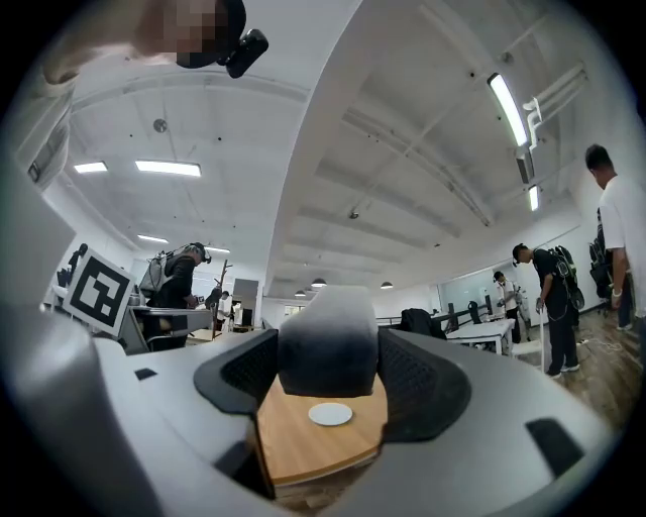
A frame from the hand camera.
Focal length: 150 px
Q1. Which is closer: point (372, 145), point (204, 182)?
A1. Point (372, 145).

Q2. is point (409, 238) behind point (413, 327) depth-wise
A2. Yes.

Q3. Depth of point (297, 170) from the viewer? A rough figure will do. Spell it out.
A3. Three feet.

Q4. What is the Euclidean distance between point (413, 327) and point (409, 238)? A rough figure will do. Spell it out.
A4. Fifteen feet.

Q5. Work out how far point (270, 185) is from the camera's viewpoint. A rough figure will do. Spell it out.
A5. Ten feet.

